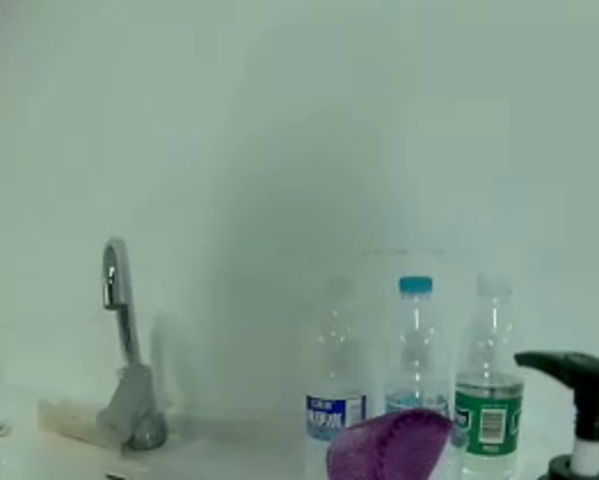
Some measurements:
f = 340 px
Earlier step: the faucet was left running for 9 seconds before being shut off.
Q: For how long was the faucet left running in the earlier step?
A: 9 seconds
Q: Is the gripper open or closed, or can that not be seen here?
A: No gripper fingers can be clearly seen, so it isn't possible to tell.
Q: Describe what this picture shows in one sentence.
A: A curved chrome faucet stands on the left against a pale wall, with three clear plastic bottles, a purple object and a dark pump top on the right.
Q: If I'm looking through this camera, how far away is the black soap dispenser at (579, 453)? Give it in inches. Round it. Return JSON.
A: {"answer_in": 2}
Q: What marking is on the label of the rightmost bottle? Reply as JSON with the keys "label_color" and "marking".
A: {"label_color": "green", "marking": "white barcode-like rectangle"}
